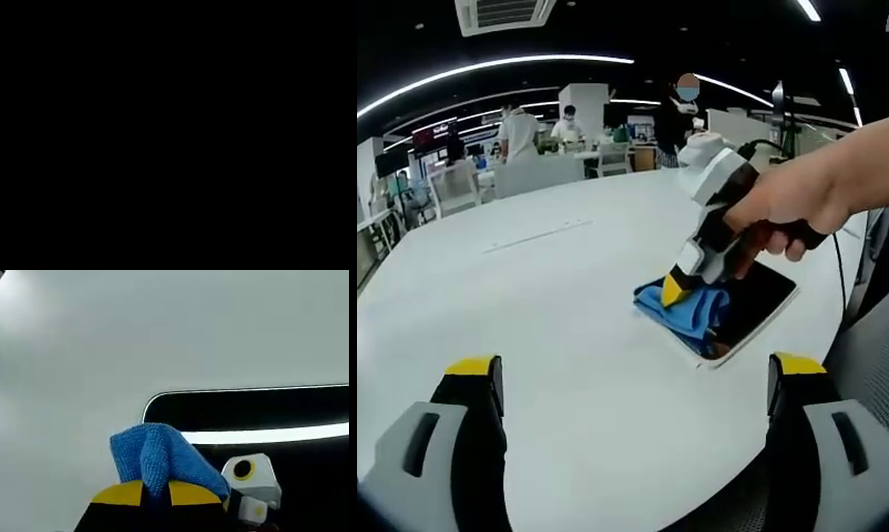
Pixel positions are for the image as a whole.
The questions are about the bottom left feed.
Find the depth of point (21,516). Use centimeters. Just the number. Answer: 16.7
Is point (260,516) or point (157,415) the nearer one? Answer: point (260,516)
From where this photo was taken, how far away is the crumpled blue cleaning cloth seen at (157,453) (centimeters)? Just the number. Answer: 10.9
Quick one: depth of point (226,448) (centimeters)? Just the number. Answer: 13.3
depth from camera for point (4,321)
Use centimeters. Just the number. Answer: 33.0
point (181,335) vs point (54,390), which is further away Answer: point (54,390)
